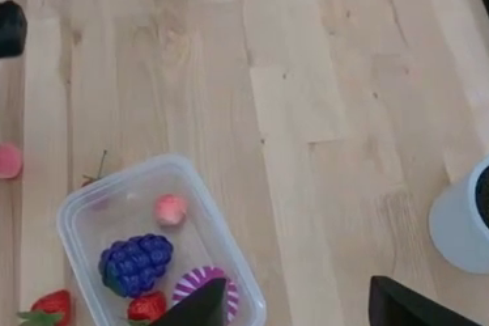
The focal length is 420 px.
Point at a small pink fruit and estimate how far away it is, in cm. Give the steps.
Pixel: (3, 155)
Edges: (3, 143), (3, 178)
Span in the image = 178 − 143 = 35 px
True span ≈ 3.3 cm
Depth = focal length × true span ÷ span in the image = 420 × 3.3 ÷ 35 = 39.6 cm
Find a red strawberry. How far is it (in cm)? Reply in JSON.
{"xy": [47, 318], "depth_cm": 33.5}
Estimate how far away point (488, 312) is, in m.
0.395
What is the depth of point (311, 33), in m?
0.481
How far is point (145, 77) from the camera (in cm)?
44.6
